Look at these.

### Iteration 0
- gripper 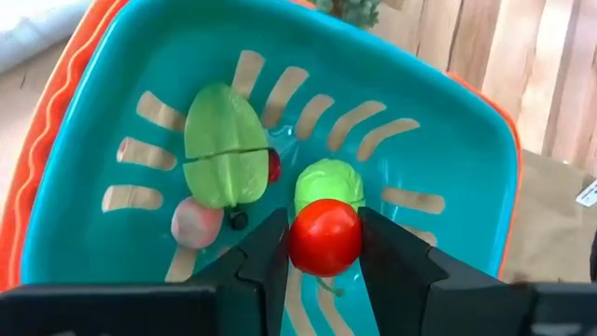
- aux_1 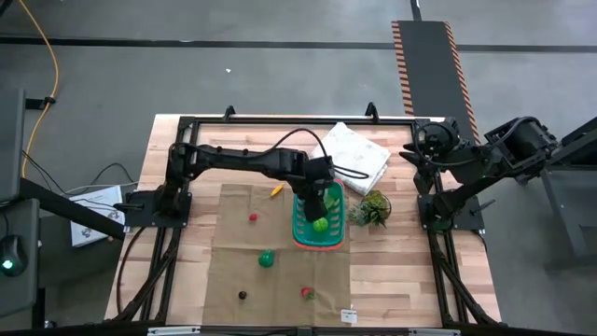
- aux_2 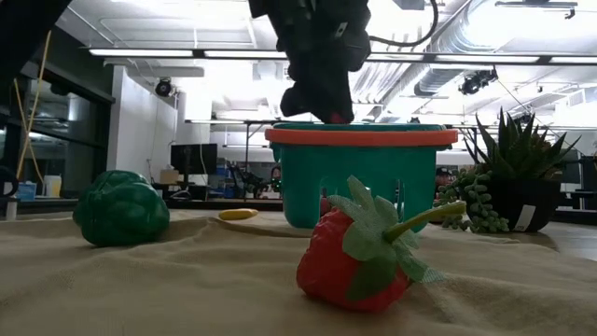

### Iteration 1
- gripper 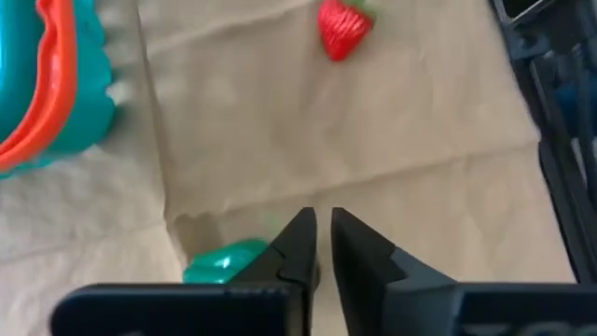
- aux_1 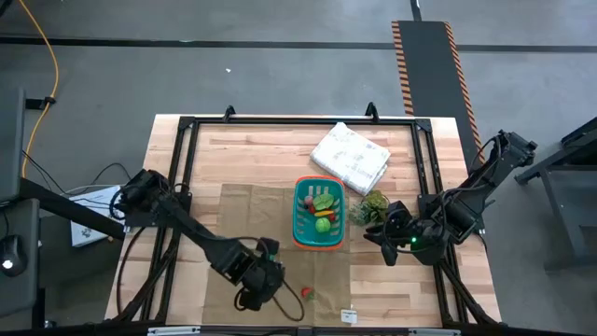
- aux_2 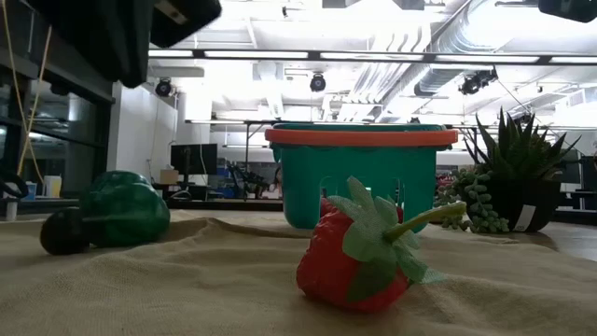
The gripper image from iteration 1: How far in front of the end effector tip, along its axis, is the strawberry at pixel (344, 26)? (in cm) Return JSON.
{"answer_cm": 9.2}
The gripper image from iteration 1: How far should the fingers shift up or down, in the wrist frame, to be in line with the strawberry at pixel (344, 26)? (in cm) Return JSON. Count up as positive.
{"up_cm": 7.4}
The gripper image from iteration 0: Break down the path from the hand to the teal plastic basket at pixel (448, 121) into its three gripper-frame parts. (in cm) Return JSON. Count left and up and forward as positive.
{"left_cm": -7.6, "up_cm": 2.2, "forward_cm": 7.9}
